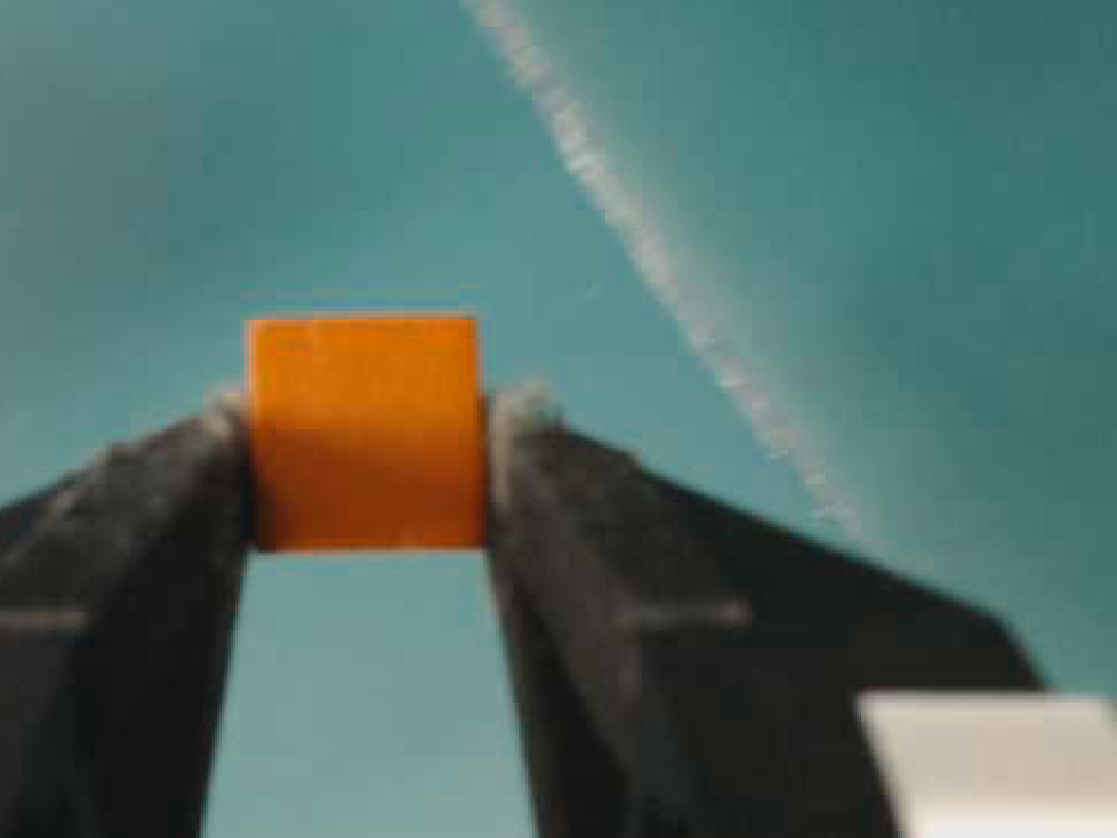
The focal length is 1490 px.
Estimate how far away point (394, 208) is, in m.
0.33
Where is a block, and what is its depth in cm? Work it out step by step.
Pixel: (364, 428)
Endpoints: (365, 316), (365, 551)
Size in pixels = 551 - 316 = 235 px
Actual size ≈ 2.4 cm
Distance from the camera = focal length · actual size / size in pixels = 1490 · 2.4 / 235 = 15.2 cm
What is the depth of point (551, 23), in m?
0.33
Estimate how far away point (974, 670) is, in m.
0.09
